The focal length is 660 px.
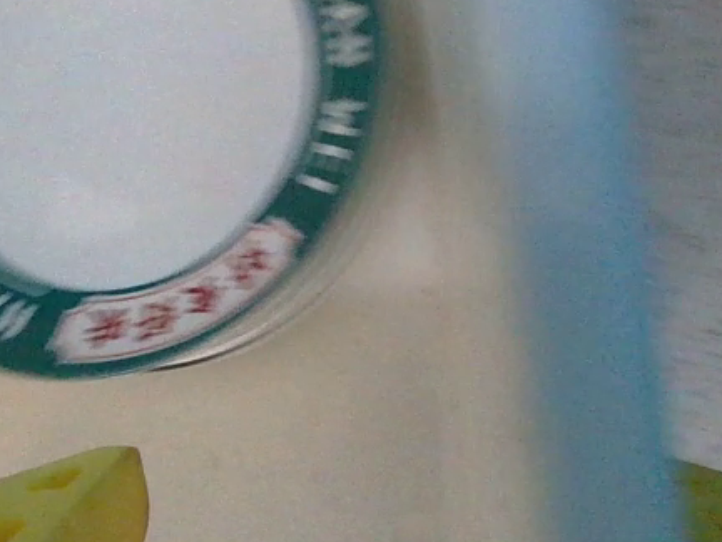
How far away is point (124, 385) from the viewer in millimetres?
247

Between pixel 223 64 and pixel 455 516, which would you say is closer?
pixel 223 64

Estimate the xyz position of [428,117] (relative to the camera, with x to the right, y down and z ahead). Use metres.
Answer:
(0.025, -0.057, 0.241)

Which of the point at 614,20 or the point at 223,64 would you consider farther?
the point at 614,20

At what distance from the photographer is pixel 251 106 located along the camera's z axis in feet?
0.664

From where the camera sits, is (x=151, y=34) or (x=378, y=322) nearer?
(x=151, y=34)

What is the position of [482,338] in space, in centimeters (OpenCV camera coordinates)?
(4.3, 2.4, 23.3)

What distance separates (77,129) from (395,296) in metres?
0.123

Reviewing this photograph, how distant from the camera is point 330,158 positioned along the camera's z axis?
0.193m

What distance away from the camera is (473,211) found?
23.8 centimetres

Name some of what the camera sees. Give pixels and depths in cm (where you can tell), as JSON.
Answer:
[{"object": "top plate", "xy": [114, 104], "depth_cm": 21.1}, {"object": "blurred wall", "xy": [565, 263]}]

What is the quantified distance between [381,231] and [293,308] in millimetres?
53

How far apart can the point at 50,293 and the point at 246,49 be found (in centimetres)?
9.8

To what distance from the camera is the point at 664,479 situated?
0.266ft

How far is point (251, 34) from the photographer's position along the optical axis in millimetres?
204

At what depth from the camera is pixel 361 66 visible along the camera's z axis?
0.193 m

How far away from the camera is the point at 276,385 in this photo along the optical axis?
0.241 meters

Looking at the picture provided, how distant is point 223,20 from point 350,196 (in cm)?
7.4
